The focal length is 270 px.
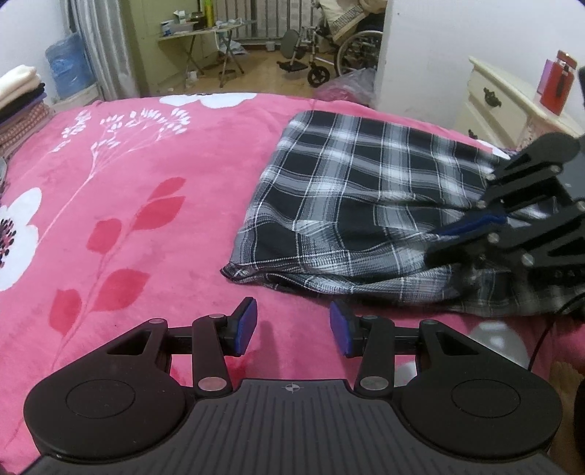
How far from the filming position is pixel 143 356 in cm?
6.5

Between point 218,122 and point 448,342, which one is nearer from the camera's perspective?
point 448,342

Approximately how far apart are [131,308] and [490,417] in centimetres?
22.4

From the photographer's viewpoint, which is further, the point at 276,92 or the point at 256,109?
the point at 276,92

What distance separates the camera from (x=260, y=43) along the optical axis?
7.777 ft

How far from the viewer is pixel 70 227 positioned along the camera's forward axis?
230 millimetres

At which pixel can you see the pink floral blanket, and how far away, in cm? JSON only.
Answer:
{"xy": [146, 190], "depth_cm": 26.2}

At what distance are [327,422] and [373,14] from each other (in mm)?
1662

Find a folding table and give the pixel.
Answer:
(205, 33)

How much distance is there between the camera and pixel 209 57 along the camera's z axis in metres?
1.948

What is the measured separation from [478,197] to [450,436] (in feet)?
0.921

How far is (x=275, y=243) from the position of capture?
192 mm

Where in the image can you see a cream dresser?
[512,106]

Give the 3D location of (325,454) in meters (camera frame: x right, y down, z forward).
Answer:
(0.006, 0.040, 0.039)

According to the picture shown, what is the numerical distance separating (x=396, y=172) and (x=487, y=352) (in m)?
0.235

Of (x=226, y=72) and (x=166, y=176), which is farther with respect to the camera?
(x=226, y=72)

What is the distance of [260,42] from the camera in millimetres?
2357

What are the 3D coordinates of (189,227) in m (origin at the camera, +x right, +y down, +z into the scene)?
(-0.093, -0.012, 0.232)

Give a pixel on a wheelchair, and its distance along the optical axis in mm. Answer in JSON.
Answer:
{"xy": [339, 48], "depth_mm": 1320}

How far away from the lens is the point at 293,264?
185 mm

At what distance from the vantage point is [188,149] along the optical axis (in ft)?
1.003
